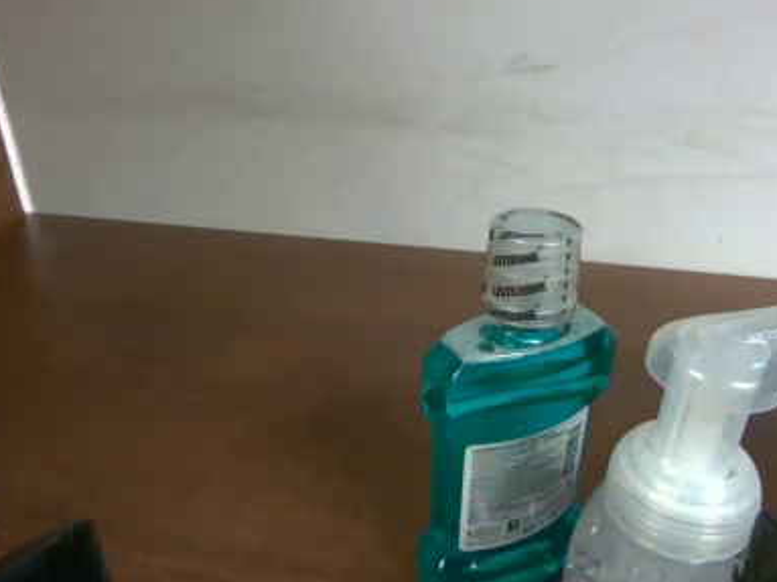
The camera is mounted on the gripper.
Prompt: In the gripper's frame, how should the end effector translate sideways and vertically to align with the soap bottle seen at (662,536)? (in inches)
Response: 2.4in to the right / 2.2in down.

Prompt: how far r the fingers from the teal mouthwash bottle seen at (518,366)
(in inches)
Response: ~5.3in.

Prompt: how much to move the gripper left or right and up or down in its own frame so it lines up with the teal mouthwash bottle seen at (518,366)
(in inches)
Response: 1.2in to the right / 1.6in down.

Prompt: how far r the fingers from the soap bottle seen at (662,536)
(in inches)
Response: ~4.0in.

